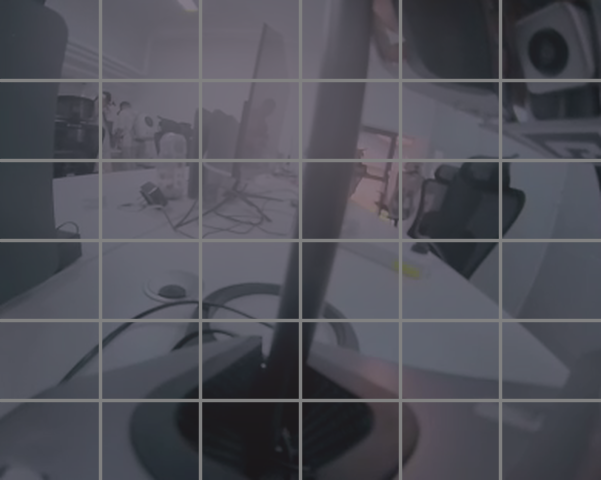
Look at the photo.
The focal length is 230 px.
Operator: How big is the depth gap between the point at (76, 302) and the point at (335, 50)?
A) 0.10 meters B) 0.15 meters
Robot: A) 0.10 meters
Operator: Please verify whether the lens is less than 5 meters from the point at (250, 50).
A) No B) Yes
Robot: B) Yes
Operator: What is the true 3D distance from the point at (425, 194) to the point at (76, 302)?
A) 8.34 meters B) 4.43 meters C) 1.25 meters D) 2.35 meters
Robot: D) 2.35 meters
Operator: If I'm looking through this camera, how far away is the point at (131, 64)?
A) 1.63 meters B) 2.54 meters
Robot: B) 2.54 meters
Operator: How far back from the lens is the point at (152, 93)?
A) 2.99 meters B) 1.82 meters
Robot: A) 2.99 meters
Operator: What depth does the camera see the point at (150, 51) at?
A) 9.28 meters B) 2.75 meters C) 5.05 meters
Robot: B) 2.75 meters
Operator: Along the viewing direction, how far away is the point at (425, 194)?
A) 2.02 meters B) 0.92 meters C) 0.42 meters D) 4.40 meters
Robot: A) 2.02 meters
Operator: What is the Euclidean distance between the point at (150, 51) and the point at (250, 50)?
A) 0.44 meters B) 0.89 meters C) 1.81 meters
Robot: C) 1.81 meters
